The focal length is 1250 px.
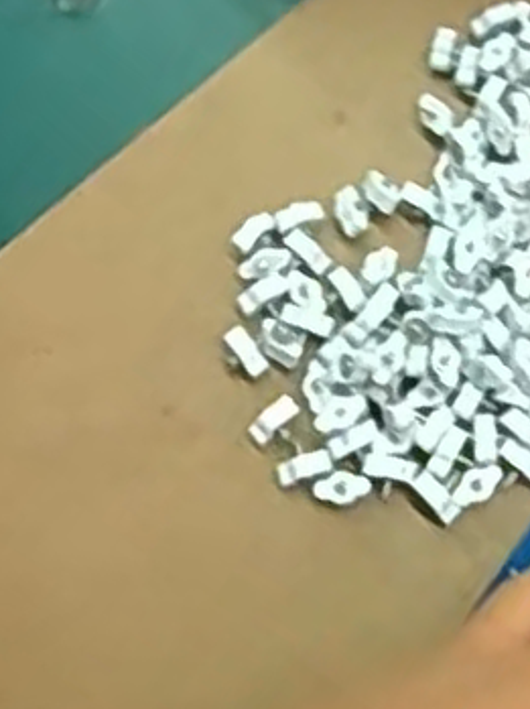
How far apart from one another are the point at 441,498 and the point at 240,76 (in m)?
0.13

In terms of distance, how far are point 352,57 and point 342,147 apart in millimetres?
29

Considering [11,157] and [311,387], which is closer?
[311,387]

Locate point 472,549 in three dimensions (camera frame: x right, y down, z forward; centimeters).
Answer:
(5.1, 4.7, 31.1)

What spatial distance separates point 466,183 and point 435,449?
7.1cm

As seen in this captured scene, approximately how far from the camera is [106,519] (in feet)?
1.07

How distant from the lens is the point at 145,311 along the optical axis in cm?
33.7

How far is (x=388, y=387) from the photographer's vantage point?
1.036 ft

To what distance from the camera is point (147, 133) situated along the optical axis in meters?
0.35

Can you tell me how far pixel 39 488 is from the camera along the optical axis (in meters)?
0.33

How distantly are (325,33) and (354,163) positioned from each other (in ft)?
0.14

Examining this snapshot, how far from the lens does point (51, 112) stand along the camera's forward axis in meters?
0.36

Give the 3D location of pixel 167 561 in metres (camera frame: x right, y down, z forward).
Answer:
(-0.023, 0.050, 0.322)

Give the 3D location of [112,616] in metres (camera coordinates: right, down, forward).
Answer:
(-0.036, 0.062, 0.320)

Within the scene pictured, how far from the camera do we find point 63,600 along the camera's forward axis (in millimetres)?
322

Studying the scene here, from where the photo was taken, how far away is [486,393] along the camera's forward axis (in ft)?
1.03

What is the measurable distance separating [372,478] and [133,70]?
0.14 m

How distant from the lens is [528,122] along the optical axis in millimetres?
333

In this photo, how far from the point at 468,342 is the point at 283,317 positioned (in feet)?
0.16

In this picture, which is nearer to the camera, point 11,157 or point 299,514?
point 299,514
